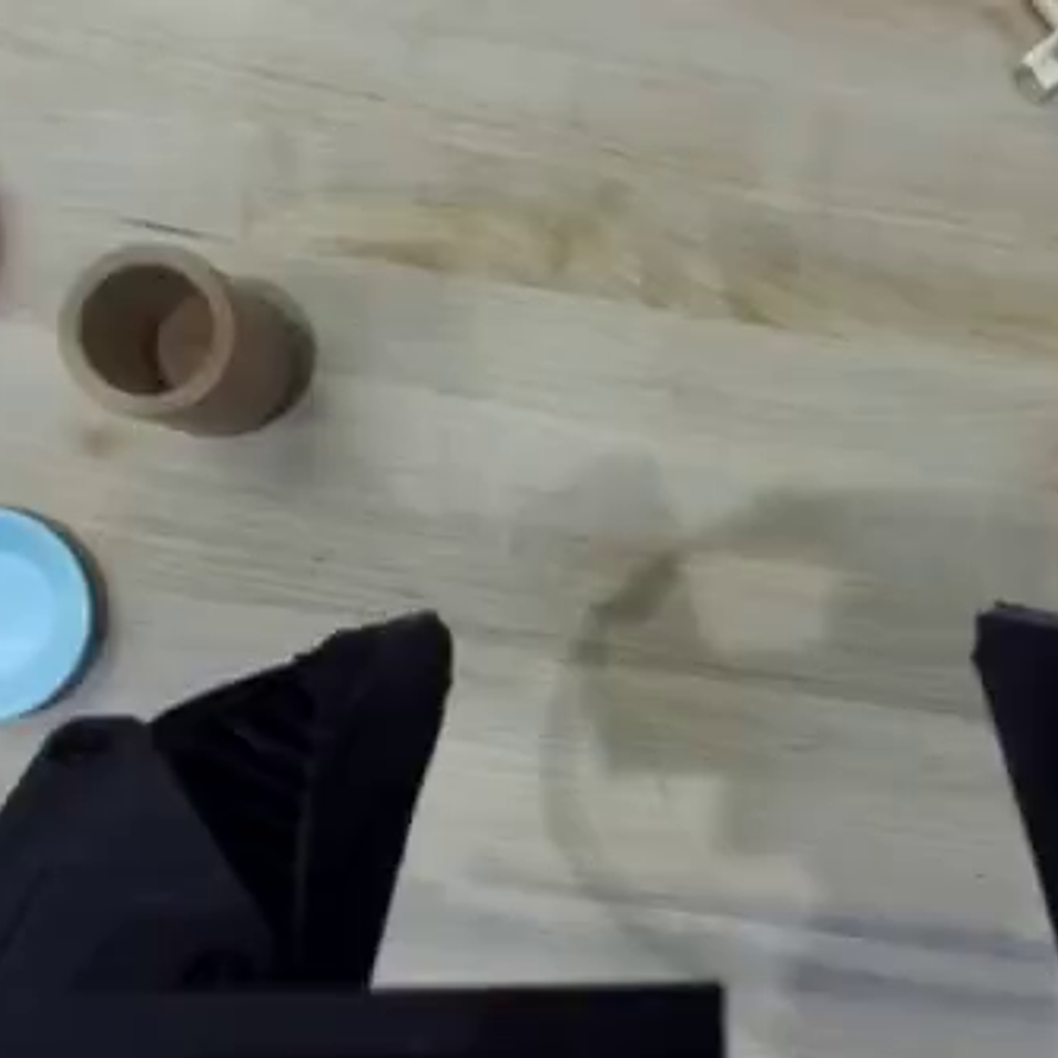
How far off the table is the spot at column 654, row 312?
0.0 centimeters
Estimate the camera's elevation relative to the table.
44.1 centimeters
